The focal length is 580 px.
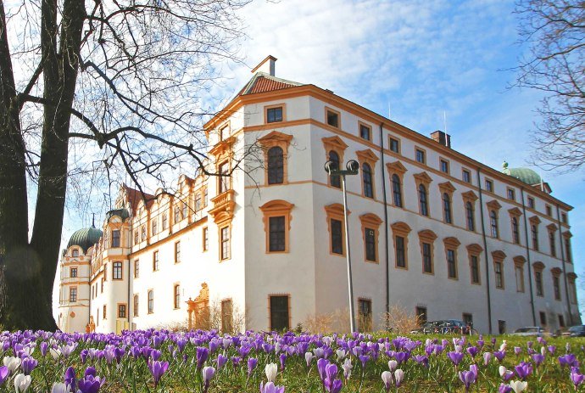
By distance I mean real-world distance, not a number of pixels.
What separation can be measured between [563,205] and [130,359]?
210 feet

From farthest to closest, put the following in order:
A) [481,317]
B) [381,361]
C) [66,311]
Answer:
[66,311] > [481,317] > [381,361]

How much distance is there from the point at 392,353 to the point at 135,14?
8820 mm

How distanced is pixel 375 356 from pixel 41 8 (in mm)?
8152

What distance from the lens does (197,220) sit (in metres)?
41.5

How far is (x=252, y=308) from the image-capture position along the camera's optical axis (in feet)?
105

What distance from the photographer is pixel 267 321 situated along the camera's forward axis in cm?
3167

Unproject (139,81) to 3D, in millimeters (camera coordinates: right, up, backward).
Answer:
(-2878, 2168, -10867)

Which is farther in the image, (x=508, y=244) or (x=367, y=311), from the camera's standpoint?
(x=508, y=244)

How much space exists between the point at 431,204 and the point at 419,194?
1487 millimetres

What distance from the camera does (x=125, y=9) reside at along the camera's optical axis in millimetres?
10867

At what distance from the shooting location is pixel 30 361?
347 centimetres

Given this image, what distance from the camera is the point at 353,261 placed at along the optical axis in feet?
111

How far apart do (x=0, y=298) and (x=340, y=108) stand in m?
28.9

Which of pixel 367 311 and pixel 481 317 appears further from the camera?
pixel 481 317

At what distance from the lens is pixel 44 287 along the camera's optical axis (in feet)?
34.2

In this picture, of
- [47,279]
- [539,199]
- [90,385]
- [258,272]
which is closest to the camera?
[90,385]

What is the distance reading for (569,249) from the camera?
60.8 m

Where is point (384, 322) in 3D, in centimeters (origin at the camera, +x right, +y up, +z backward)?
(527, -724, -3312)

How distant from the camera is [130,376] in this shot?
14.1 feet

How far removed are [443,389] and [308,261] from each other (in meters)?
27.4

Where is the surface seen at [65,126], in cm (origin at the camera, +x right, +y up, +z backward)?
(-425, 132, -1084)

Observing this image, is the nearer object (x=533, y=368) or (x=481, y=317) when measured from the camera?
(x=533, y=368)
